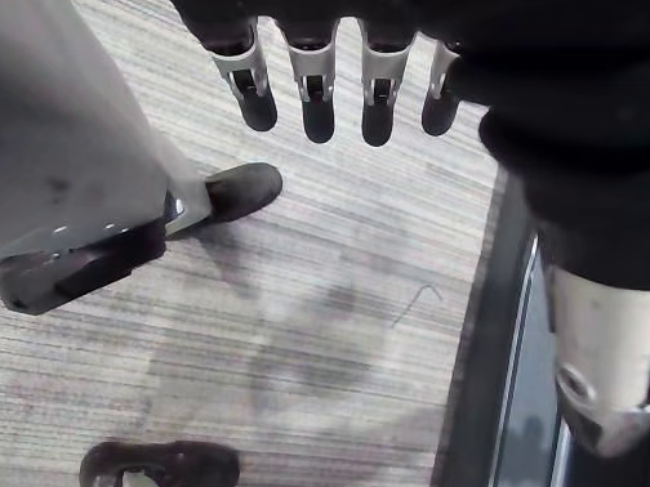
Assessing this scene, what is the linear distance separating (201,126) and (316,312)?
0.952 ft

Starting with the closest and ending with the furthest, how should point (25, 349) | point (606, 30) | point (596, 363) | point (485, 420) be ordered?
point (606, 30) → point (596, 363) → point (25, 349) → point (485, 420)

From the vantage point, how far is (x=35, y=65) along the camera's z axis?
0.104 metres

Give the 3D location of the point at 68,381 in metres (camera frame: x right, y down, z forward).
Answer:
(-0.287, 0.156, 0.476)

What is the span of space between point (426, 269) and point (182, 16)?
55.4 centimetres

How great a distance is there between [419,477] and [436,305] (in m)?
0.258

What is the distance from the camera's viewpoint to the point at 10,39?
96 mm

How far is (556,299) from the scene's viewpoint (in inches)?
3.33

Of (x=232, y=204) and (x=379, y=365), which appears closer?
(x=232, y=204)

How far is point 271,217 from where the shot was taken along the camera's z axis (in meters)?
0.537

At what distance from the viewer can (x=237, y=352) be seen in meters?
0.524

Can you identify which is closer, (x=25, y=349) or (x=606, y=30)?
(x=606, y=30)

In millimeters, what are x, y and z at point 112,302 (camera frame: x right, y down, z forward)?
(-247, 68, 487)

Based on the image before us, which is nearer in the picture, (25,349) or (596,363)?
(596,363)

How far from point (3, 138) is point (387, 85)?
4.40 inches

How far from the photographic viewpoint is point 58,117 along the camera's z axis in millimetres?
115

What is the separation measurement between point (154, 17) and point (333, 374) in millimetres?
522

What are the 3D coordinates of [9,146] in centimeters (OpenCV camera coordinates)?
(-7.8, -2.5, 10.4)

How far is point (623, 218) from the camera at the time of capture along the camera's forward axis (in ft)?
0.192

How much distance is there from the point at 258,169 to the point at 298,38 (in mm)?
414

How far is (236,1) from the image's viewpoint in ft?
0.265

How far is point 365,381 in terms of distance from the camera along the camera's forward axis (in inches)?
22.51

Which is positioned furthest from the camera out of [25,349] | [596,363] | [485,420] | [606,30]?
[485,420]
